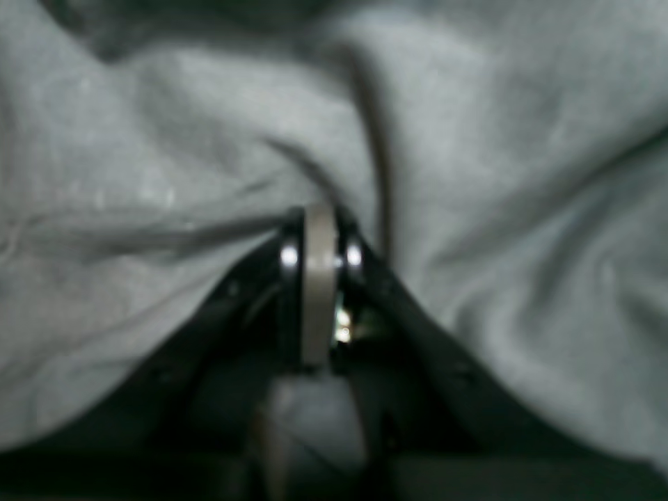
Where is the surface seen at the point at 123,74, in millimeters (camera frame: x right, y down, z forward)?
(-75, -63, 131)

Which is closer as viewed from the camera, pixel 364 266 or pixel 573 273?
pixel 364 266

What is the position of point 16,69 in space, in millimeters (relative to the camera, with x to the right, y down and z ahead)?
(-110, -63, 124)

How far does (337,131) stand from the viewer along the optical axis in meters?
0.13

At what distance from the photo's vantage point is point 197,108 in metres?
0.13

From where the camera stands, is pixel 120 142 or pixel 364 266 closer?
pixel 364 266

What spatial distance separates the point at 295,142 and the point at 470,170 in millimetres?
59

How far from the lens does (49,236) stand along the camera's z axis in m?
0.13

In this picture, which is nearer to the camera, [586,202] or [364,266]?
[364,266]

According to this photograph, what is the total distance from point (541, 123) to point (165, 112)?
0.13m

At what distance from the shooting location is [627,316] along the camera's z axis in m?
0.13

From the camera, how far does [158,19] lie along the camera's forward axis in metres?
0.13

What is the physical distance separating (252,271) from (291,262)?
0.033 ft

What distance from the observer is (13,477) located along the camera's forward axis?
34 millimetres

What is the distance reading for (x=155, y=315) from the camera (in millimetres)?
136

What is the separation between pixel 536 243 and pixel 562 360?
40 mm

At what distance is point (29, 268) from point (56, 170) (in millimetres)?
40

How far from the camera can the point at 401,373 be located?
7.3cm

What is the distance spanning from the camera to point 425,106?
0.413ft

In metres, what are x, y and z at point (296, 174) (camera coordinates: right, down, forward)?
(-0.014, -0.027, 0.134)

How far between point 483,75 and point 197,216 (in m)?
0.11
